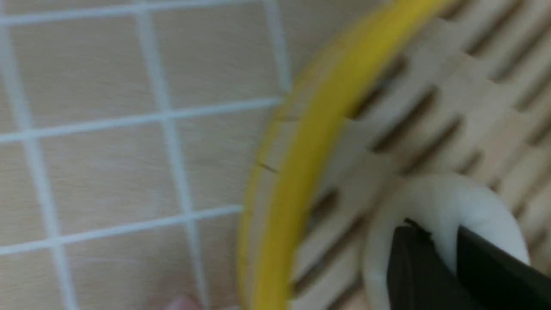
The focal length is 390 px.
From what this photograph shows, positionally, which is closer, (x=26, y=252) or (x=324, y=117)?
(x=324, y=117)

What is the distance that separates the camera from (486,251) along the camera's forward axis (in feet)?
0.32

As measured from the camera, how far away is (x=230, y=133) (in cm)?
15.2

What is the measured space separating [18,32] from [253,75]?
0.275 ft

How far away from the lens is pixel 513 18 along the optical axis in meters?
0.14

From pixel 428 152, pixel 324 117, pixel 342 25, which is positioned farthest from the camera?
pixel 342 25

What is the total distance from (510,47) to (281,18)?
84 millimetres

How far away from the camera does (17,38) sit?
136 mm

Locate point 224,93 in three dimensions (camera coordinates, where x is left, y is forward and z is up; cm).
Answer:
(2.1, 15.1, 2.6)

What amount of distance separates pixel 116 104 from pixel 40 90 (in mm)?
26

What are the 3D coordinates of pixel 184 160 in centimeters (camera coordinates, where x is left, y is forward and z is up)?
(3.6, 14.9, 0.0)

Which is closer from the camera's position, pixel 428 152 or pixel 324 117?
pixel 324 117

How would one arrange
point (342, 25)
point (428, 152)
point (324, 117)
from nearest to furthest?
point (324, 117) < point (428, 152) < point (342, 25)

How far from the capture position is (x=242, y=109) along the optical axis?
0.15 meters

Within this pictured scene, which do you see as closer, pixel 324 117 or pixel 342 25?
pixel 324 117

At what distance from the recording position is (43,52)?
138mm

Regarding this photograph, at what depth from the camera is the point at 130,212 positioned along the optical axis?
0.482 feet

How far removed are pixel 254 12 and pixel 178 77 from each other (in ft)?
0.13

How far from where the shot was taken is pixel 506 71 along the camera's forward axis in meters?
0.14

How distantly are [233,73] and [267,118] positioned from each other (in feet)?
0.07

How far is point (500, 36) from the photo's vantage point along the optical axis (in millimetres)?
137

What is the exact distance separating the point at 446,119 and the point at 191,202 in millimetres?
99

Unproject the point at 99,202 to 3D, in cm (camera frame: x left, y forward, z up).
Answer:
(6.6, 14.5, -1.6)
